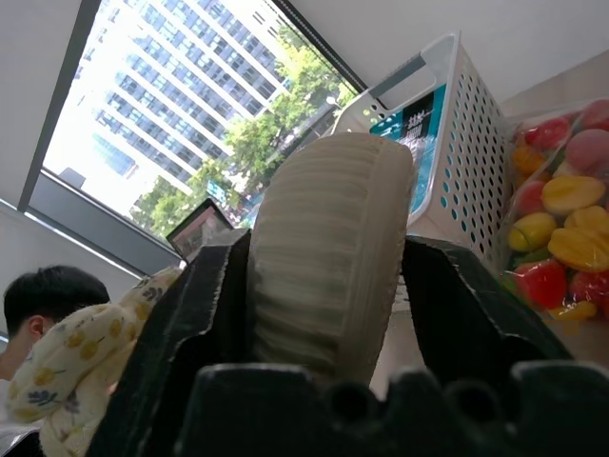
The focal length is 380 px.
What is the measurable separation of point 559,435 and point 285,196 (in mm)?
62

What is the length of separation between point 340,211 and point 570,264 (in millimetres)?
243

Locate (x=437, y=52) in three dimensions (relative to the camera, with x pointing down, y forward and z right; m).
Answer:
(-0.186, 0.402, 0.146)

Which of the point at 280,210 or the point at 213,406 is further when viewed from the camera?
the point at 280,210

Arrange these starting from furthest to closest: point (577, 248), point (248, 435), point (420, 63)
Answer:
1. point (420, 63)
2. point (577, 248)
3. point (248, 435)

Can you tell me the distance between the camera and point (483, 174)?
33.4 centimetres

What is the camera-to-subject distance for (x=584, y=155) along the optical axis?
0.279 m

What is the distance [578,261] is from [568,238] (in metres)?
0.016

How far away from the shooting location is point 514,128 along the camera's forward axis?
1.212 feet

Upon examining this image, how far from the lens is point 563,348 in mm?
65

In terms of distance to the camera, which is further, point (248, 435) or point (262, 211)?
point (262, 211)

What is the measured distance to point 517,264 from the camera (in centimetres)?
28.2

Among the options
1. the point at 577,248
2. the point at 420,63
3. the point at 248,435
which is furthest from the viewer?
the point at 420,63

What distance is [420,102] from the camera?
446mm

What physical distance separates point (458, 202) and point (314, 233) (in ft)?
0.789

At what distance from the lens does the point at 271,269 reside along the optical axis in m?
0.078

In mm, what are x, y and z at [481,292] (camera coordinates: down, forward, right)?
(12, 67, 32)

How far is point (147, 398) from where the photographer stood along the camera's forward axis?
60mm

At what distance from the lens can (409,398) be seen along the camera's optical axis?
5.5 cm

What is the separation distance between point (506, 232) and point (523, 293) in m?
0.051

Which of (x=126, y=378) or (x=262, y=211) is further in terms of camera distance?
(x=262, y=211)

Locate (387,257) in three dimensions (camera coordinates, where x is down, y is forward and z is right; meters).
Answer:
(0.006, 0.076, 0.017)

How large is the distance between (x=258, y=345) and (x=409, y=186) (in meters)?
0.048
